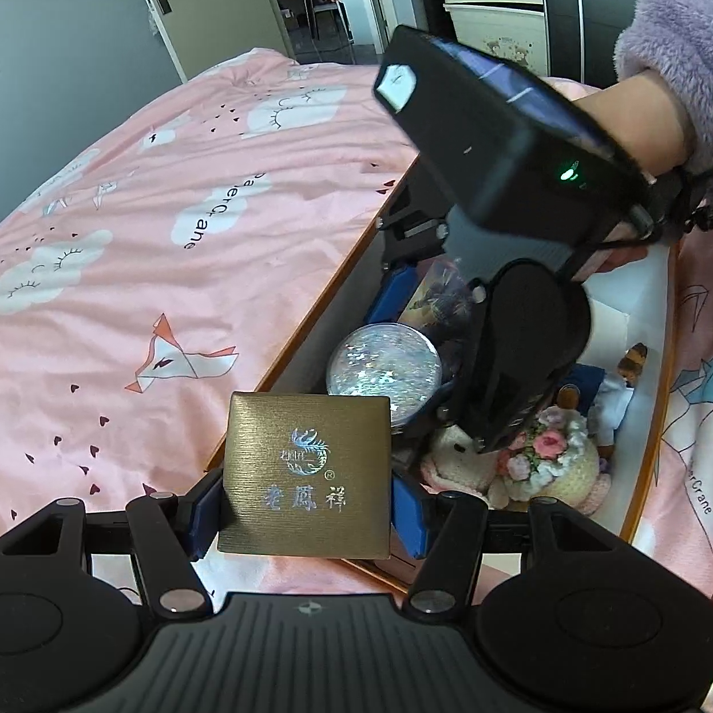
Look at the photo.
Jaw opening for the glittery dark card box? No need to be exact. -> That'd be about 6 centimetres.
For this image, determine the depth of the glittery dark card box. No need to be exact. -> Its depth is about 14 centimetres.
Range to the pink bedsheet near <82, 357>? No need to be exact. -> 44 centimetres from the camera.
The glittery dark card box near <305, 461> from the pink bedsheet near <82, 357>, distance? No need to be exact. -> My estimate is 39 centimetres.
